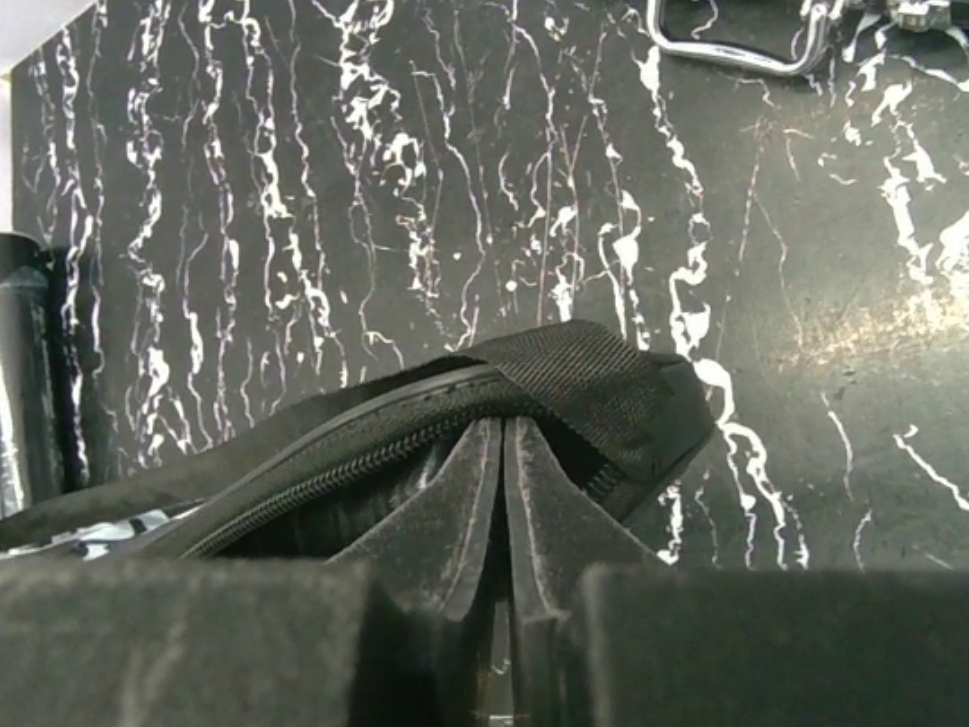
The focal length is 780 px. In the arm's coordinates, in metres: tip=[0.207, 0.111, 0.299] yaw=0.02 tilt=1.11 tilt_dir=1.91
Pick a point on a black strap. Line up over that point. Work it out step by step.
Black strap: pixel (612, 388)
Spot straight below the gripper: (811, 448)
Gap right in the picture ≈ 0.021 m, ignoring height (the point only appears left of the landing spot because of the viewpoint)
Gap up in the picture ≈ 0.009 m
Picture right, in the arm's axes = (cos(yaw), sin(yaw)) = (cos(0.02), sin(0.02)) = (1.000, 0.020)
Picture up, in the arm's axes = (-sin(yaw), cos(yaw)) = (-0.020, 1.000)
Move = gap right * picture right + gap up * picture up = 0.021 * (1.000, 0.020) + 0.009 * (-0.020, 1.000) = (0.021, 0.009) m
New position = tip + move = (0.207, 0.111) + (0.021, 0.009) = (0.228, 0.120) m
Length of the move = sqrt(0.021^2 + 0.009^2) = 0.023 m
Lined up to begin with (within 0.02 m)? 0.023 >= 0.02, so no
